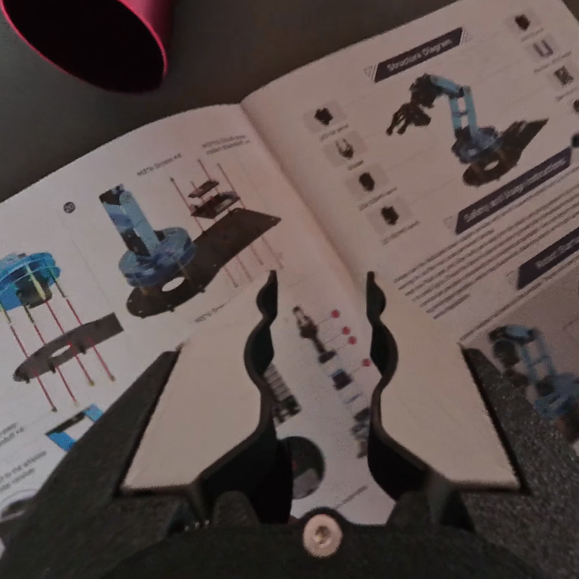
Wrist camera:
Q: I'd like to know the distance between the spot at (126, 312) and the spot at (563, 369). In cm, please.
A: 21.7 centimeters
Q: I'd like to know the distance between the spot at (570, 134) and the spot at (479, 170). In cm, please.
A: 6.2 centimeters
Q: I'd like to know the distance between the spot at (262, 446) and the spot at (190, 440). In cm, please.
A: 1.4 centimeters
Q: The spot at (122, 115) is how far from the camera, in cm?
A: 19.7 centimeters
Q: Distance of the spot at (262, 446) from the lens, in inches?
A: 2.7 inches
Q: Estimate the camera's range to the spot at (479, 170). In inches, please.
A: 7.3 inches
